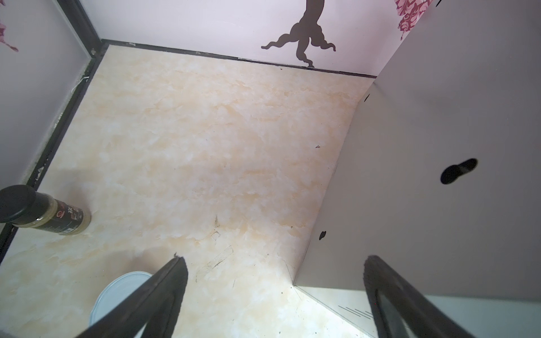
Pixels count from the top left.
- What is the fingertip distance to the dark jar? Tell me briefly.
- 32.7 cm from the fingertips.
